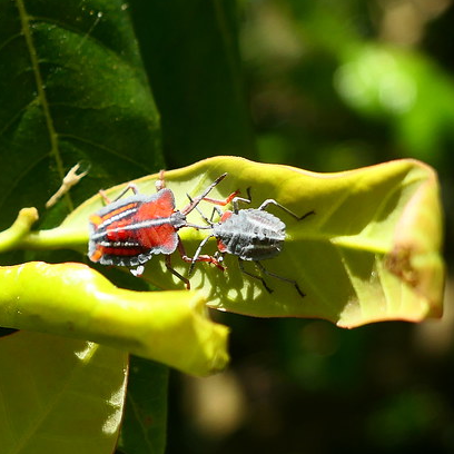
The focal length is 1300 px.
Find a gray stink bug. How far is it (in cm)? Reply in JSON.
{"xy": [248, 238], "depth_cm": 23.9}
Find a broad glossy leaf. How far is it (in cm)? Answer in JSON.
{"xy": [323, 246], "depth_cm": 23.3}
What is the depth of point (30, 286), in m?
0.208
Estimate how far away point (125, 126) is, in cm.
27.5
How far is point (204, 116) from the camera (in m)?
0.327
